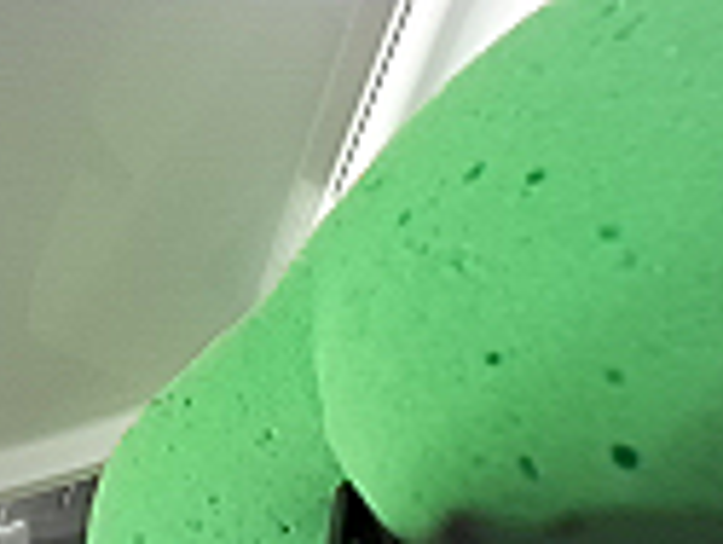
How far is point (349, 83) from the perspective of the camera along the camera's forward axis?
0.182 metres

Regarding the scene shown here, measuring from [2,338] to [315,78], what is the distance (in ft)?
0.477

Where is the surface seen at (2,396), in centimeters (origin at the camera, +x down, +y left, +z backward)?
(4.5, 12.9, -16.8)

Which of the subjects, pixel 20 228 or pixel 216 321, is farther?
pixel 216 321

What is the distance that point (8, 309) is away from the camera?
0.528 ft

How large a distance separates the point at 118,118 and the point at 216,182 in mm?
40

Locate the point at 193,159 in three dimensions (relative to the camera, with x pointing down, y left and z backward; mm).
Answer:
(-40, 60, -174)

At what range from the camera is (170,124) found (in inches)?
6.48

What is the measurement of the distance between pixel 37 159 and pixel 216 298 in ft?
0.271

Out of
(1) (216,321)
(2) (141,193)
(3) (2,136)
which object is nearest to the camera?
(3) (2,136)

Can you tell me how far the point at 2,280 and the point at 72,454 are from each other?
71 millimetres

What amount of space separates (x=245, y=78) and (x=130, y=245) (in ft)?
0.239

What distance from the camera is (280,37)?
178mm

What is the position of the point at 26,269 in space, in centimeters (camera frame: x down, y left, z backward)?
(-0.1, 11.3, -15.9)

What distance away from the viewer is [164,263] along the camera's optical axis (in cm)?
18.5

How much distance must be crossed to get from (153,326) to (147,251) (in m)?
0.032

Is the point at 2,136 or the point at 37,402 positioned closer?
the point at 2,136

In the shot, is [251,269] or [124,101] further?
[251,269]

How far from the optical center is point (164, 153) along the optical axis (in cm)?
16.8

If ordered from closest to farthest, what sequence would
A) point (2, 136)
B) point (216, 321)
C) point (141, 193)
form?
point (2, 136) < point (141, 193) < point (216, 321)

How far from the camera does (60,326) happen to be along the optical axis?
172 millimetres

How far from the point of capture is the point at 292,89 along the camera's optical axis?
18.3cm

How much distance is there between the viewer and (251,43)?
17.1cm
